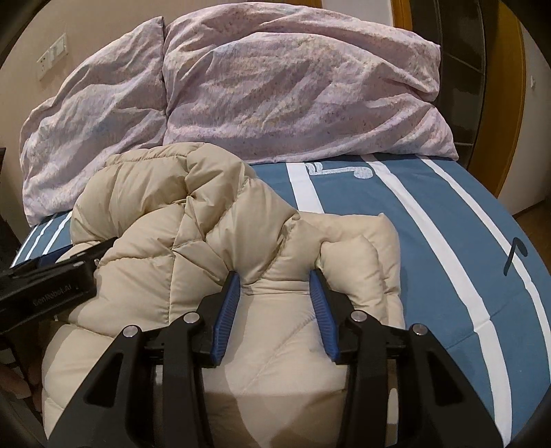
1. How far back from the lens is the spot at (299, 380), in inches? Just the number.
2.5
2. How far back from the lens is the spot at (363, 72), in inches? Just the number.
9.1
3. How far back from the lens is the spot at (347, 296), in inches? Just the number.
3.8
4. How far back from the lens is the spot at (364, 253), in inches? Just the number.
4.0
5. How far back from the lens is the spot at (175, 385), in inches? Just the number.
1.7
